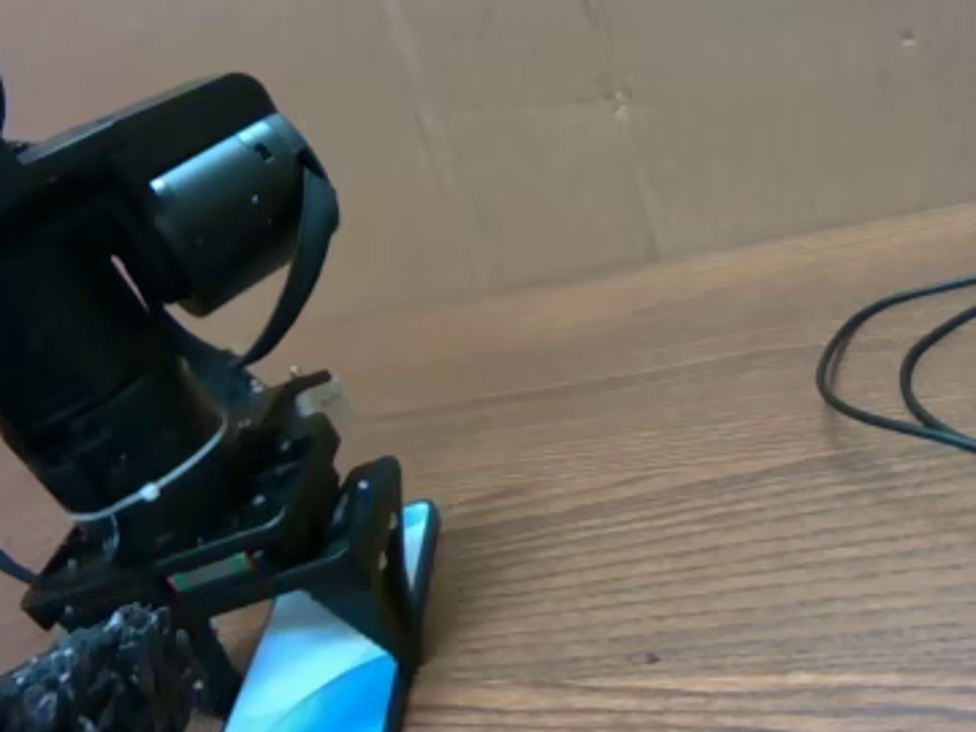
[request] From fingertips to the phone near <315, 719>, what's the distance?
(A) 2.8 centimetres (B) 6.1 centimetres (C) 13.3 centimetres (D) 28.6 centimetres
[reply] D
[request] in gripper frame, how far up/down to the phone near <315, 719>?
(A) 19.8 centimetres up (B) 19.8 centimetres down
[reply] B
